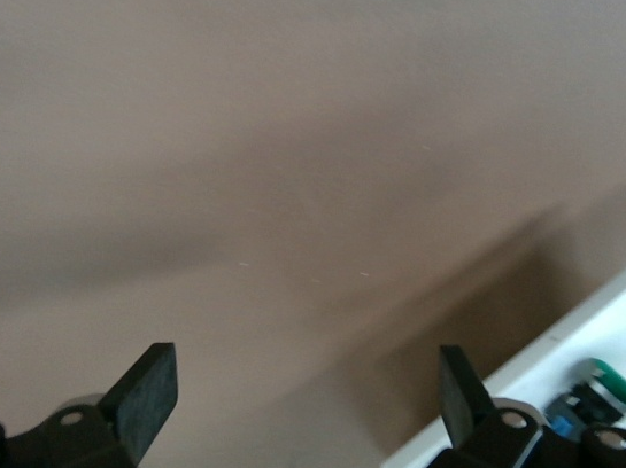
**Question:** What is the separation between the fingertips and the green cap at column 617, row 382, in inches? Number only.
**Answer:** 10.4

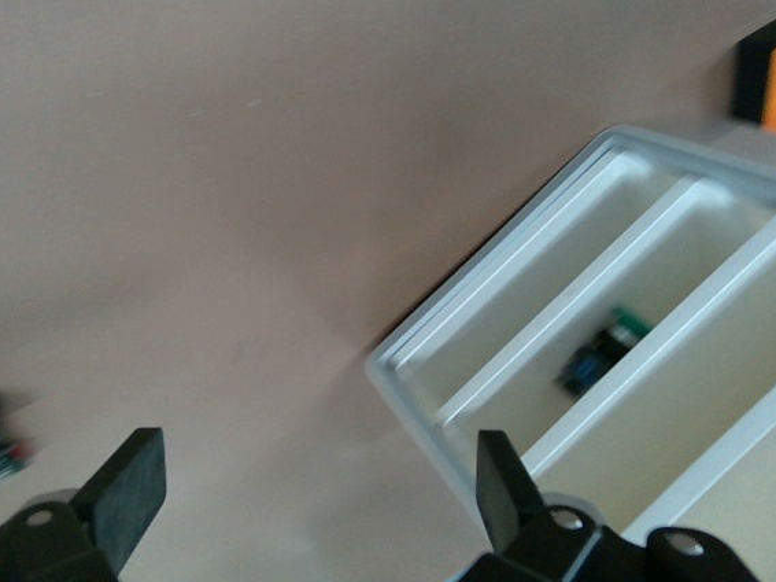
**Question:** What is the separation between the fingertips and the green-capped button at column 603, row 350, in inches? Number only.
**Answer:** 12.4

